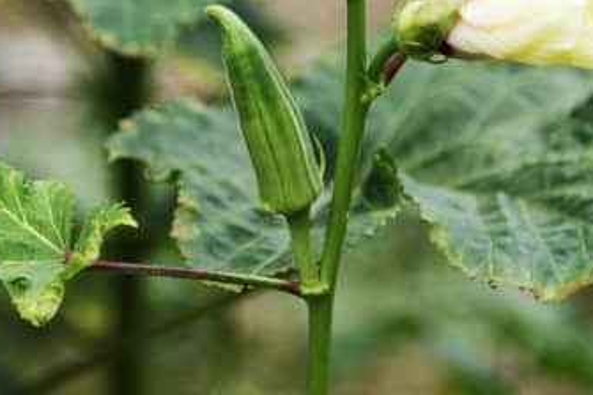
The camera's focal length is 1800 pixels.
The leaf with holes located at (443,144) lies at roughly 80.9 cm from the camera.
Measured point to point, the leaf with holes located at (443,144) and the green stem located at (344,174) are 17.8 cm apart.
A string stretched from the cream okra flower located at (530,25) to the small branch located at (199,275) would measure 14.6 cm.
